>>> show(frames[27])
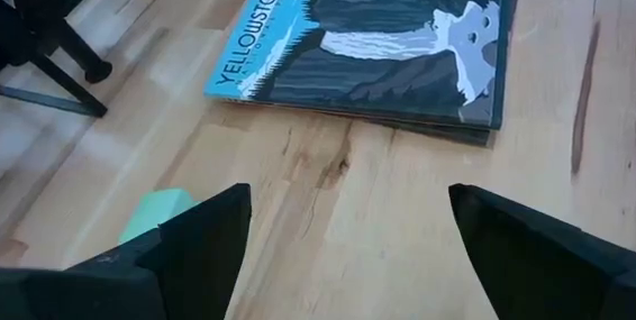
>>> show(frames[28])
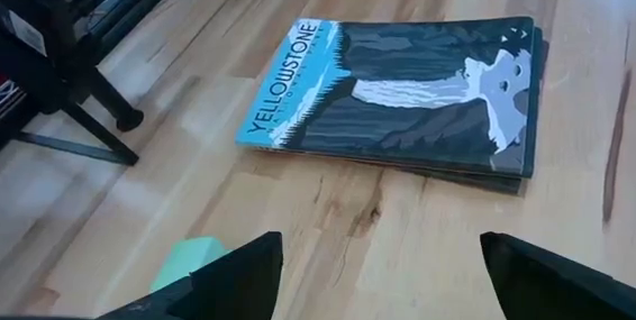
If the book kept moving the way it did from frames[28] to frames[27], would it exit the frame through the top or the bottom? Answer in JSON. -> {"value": "the top"}
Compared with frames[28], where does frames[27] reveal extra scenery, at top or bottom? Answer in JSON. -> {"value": "bottom"}
